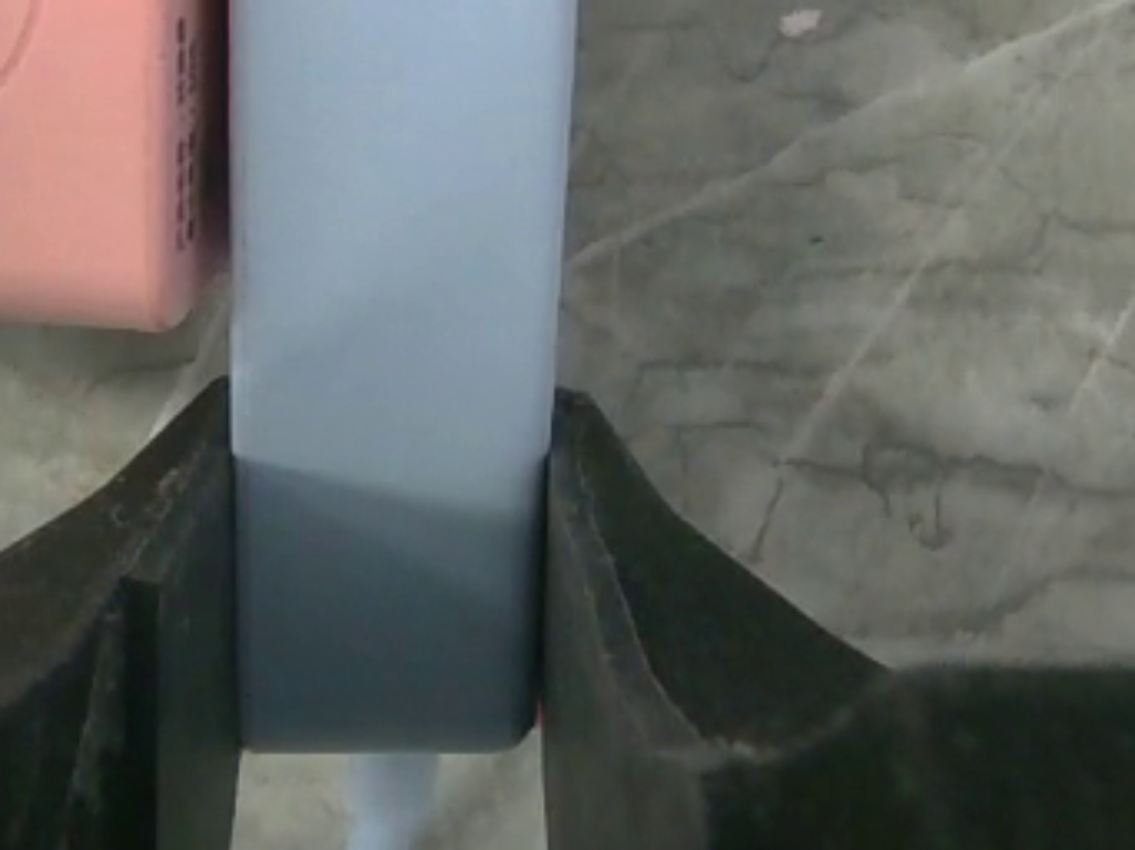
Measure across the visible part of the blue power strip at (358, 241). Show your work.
True size ≈ 2.6 cm
Endpoints: (233, 240), (562, 243)
Size in pixels = √((562 − 233)² + (243 − 240)²) = 329 px
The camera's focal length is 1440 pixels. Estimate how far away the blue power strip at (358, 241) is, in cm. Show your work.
Distance from the camera = focal length × true size / size in pixels = 1440 × 2.6 / 329 = 11.4 cm
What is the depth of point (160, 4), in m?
0.104
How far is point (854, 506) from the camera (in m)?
0.169
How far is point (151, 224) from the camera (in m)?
0.108
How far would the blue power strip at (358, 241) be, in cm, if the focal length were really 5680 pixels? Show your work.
Distance from the camera = focal length × true size / size in pixels = 5680 × 2.6 / 329 = 44.9 cm
